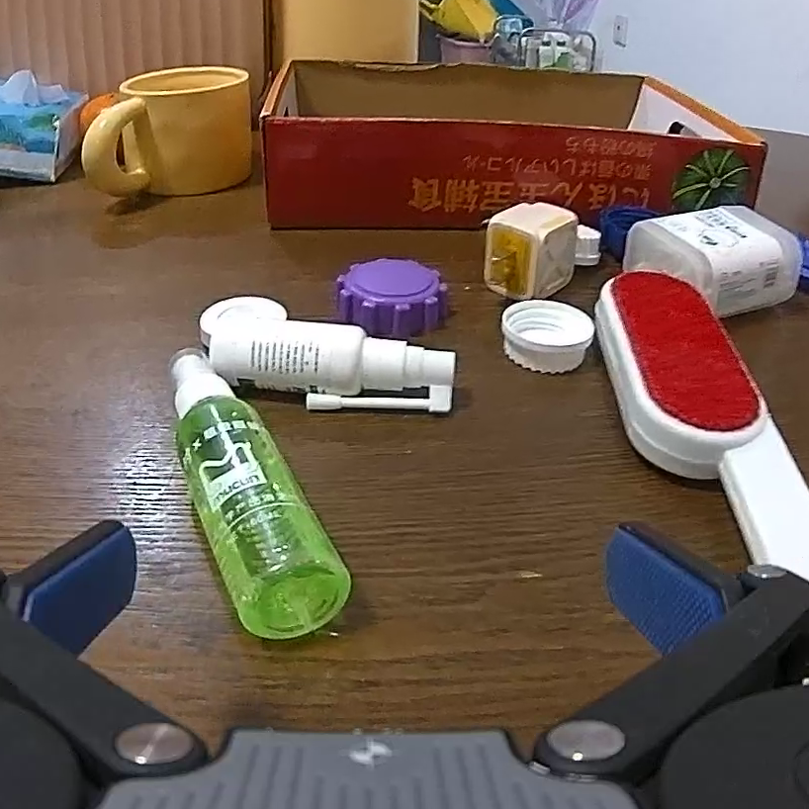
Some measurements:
A grasp on the white cap at column 543, row 335 requires a jaw opening of about 1.6in.
Edge to edge, the green spray bottle spans 1.2in.
The green spray bottle lies at roughly 7.2in from the camera.
The camera is separated from the red box by 16.4in.
